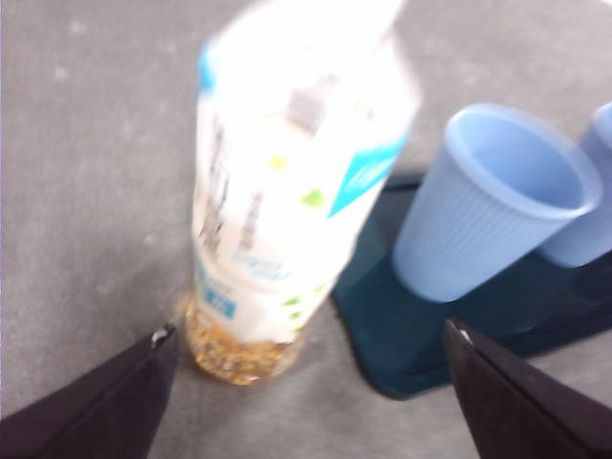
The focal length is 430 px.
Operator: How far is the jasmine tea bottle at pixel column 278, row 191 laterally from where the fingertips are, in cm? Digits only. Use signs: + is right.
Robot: -1
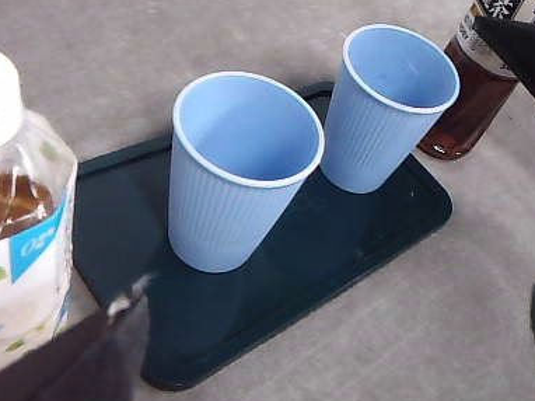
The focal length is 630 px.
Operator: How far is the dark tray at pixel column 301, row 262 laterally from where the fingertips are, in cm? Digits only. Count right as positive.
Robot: -3
